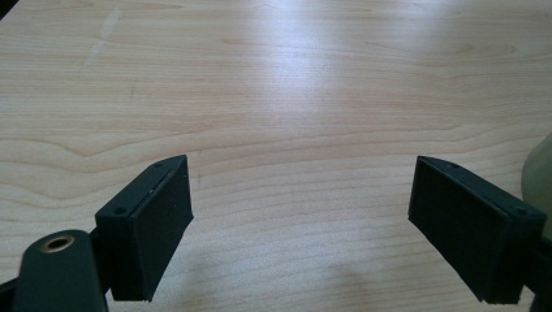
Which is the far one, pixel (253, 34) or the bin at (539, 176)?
pixel (253, 34)
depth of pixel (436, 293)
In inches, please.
about 4.7 inches
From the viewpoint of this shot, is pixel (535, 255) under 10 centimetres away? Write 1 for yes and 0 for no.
1
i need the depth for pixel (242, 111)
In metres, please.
about 0.172 metres
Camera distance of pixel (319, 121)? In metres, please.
about 0.173 metres
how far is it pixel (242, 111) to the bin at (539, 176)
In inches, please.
about 6.5 inches
